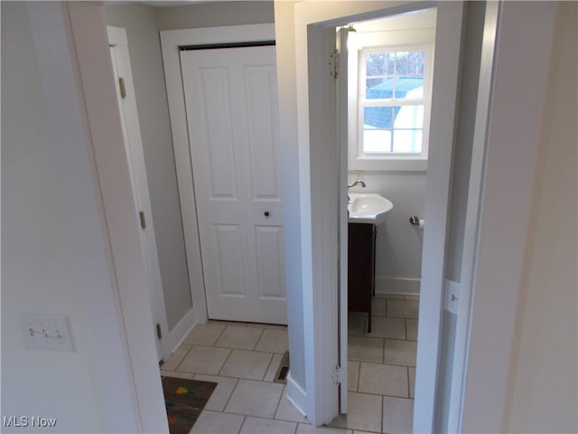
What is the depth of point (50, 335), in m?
1.036
